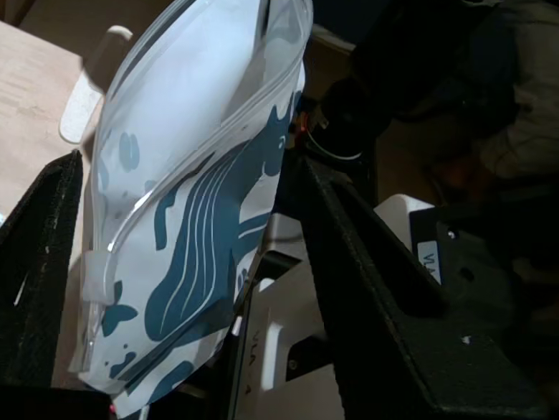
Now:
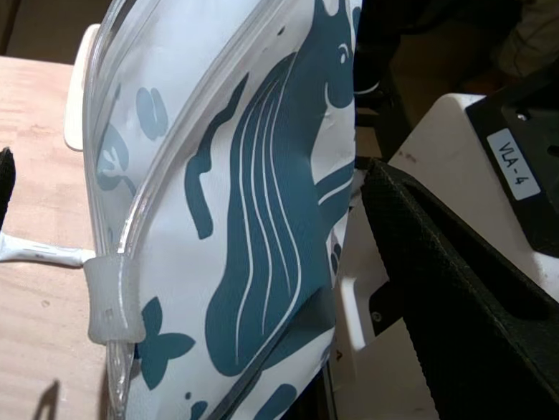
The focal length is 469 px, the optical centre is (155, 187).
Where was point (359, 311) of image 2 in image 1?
[277, 356]
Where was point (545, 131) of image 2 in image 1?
[464, 253]
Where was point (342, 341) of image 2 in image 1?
[254, 378]
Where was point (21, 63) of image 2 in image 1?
[40, 43]
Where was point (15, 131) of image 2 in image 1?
[15, 106]
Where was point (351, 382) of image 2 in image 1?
[251, 416]
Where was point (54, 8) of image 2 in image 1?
out of view
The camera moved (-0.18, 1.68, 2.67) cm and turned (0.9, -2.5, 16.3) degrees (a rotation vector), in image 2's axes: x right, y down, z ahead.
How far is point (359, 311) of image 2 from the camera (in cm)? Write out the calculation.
In image 1: (277, 356)
Lens distortion: small
Without the rotation = (277, 356) rotated by (-0.9, 2.5, -16.3) degrees = (344, 322)
Parallax in x = 344 - 359 = -15 px
Pixels from centre = 344 - 155 = 189 px
Depth = (focal length × move right - pixels from centre × move ahead) / parallax = (469 × (-0.18) - 189 × 2.67) / (-15) = (-84.42 - 504.63) / (-15) = -589.05 / (-15) = 39.3 cm
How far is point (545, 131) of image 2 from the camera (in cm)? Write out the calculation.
In image 1: (464, 253)
Lens distortion: small
Without the rotation = (464, 253) rotated by (-0.9, 2.5, -16.3) degrees = (502, 167)
Parallax in x = 502 - 545 = -43 px
Pixels from centre = 502 - 155 = 347 px
Depth = (focal length × move right - pixels from centre × move ahead) / parallax = (469 × (-0.18) - 347 × 2.67) / (-43) = (-84.42 - 926.49) / (-43) = -1010.91 / (-43) = 23.5 cm
